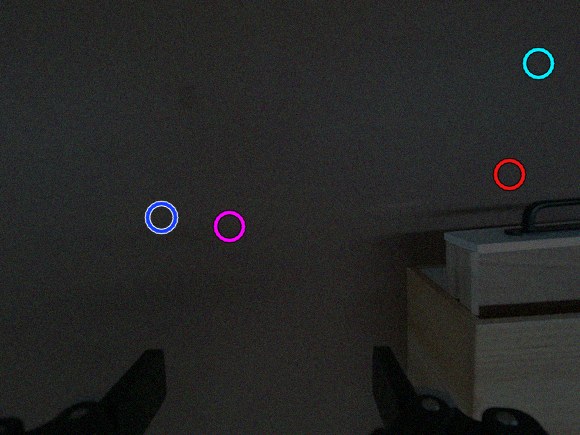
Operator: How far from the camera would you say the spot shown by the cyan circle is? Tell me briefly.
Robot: Around 500 millimetres.
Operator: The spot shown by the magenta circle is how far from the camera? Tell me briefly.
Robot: Somewhere near 528 millimetres.
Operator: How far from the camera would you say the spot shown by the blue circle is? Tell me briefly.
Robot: Estimated at 524 millimetres.
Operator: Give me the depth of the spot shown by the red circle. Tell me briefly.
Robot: It's 525 millimetres away.
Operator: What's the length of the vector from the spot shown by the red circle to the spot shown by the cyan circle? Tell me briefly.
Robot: Around 159 millimetres, point to point.
